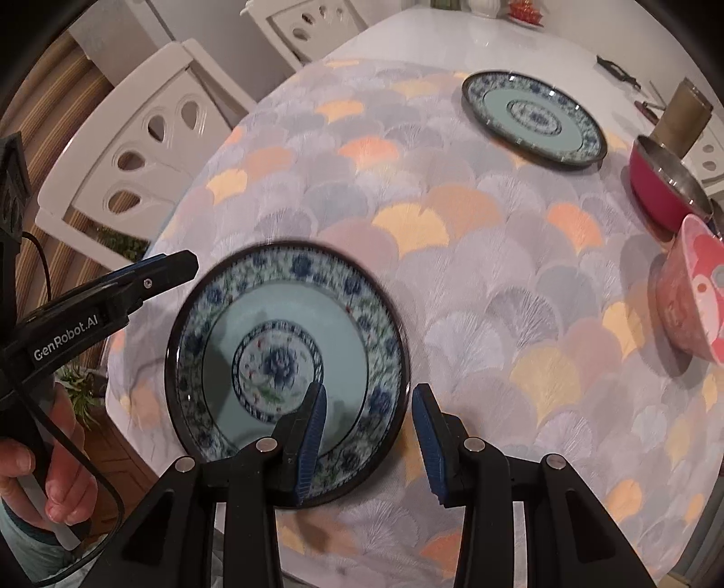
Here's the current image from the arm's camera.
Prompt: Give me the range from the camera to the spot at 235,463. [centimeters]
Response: 6.3

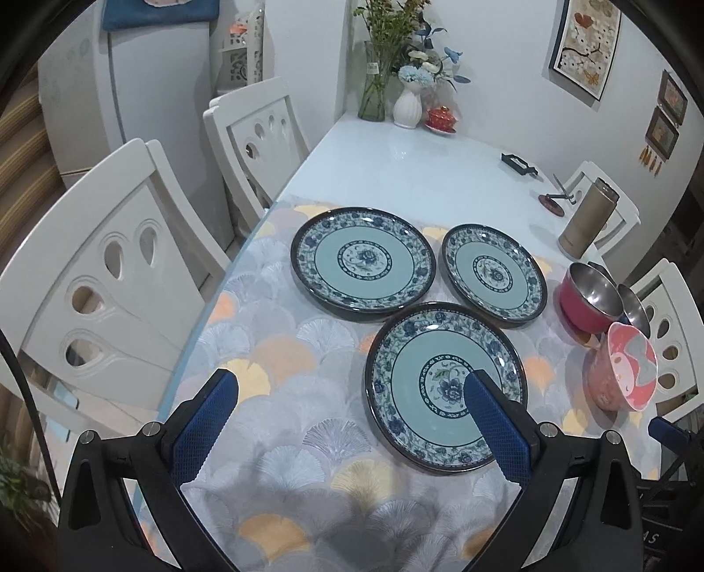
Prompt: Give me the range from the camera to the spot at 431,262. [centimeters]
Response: 32.0

